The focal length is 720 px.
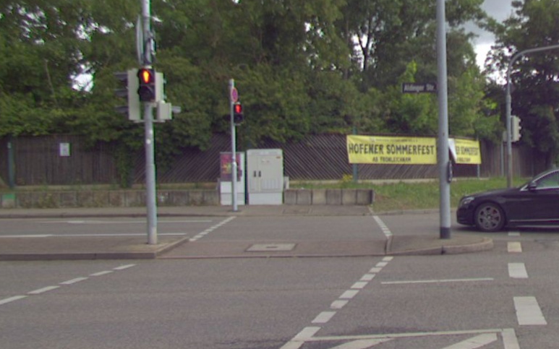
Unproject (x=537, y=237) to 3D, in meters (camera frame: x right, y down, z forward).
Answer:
(5.58, 1.34, 14.98)

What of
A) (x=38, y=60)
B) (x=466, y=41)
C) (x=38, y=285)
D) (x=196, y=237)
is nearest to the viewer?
(x=38, y=285)

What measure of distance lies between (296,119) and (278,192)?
2863 millimetres

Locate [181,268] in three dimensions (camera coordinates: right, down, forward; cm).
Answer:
(-152, 146, 1207)

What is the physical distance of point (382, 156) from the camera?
27.6 m

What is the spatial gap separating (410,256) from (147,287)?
15.2 feet

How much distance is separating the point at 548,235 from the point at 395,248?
4.47 m

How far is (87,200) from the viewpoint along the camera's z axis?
2491cm

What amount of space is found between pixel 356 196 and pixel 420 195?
8.66 feet

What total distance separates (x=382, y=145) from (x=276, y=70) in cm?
484

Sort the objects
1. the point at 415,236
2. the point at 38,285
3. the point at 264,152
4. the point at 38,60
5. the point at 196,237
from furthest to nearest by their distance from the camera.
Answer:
the point at 38,60 → the point at 264,152 → the point at 196,237 → the point at 415,236 → the point at 38,285

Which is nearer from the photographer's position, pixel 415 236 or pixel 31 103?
pixel 415 236

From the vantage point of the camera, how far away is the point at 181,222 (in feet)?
68.9

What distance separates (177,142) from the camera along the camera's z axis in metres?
25.8

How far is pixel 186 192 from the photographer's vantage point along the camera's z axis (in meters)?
24.7

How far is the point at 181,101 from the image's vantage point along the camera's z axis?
25000 mm

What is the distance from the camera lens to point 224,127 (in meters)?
25.7

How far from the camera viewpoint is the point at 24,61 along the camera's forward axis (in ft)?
89.8

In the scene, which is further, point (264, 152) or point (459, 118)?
point (459, 118)

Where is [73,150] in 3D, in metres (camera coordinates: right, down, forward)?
(-6.84, -0.79, 26.44)

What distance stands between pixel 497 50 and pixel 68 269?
32854 millimetres

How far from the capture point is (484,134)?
31335 mm

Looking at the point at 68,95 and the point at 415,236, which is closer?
the point at 415,236
